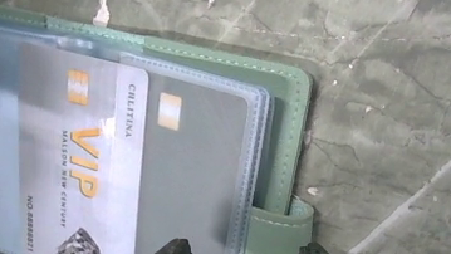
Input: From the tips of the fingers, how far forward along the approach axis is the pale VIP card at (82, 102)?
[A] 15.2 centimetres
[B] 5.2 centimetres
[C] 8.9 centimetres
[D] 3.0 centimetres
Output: B
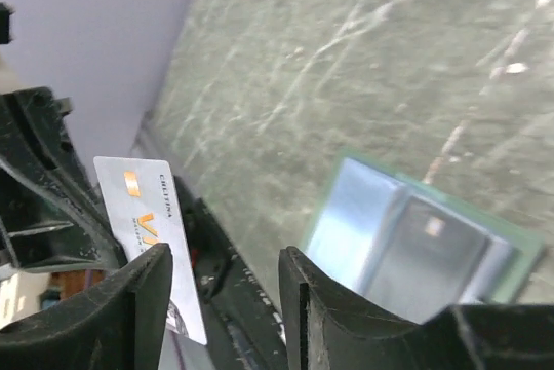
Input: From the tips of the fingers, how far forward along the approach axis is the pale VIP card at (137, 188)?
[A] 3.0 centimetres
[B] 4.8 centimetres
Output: A
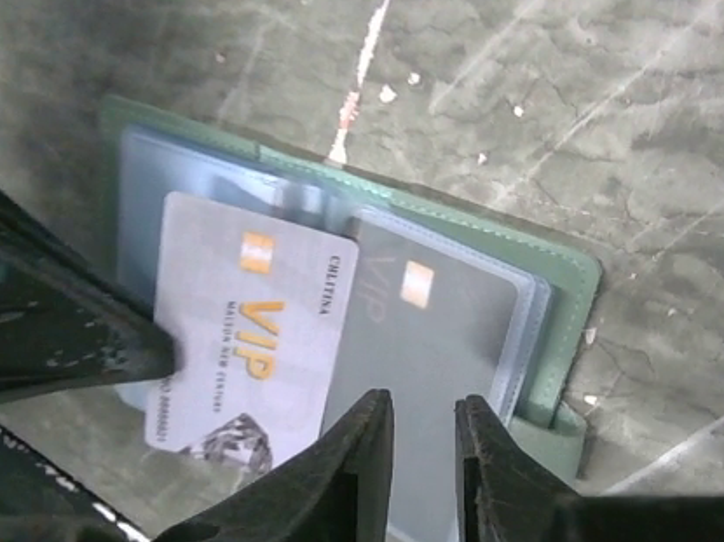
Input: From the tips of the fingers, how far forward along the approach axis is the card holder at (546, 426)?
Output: 1.3 centimetres.
